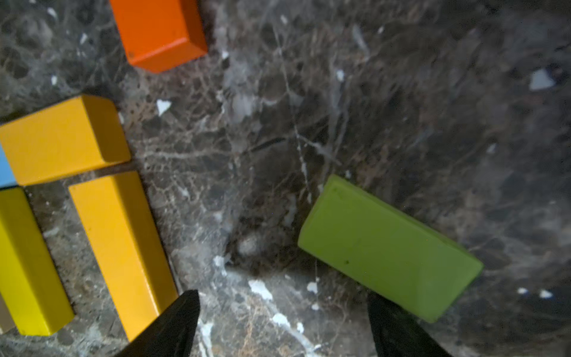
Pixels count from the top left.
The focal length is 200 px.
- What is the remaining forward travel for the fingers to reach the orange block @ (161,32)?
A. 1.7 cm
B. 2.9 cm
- B. 2.9 cm
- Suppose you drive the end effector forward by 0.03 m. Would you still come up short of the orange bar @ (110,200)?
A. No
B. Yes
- A. No
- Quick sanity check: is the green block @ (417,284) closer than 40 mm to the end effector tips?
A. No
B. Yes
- A. No
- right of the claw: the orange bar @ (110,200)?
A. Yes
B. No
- B. No
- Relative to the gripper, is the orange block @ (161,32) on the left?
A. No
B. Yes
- B. Yes
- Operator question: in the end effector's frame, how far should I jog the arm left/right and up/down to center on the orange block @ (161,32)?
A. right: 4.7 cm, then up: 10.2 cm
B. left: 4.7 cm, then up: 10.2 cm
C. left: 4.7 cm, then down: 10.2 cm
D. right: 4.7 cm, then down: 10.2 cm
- B. left: 4.7 cm, then up: 10.2 cm
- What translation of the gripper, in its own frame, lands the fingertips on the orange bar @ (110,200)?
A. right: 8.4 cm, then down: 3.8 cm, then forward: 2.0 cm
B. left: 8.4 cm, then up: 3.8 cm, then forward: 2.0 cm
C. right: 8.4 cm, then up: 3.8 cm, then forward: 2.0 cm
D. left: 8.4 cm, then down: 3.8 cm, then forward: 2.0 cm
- B. left: 8.4 cm, then up: 3.8 cm, then forward: 2.0 cm
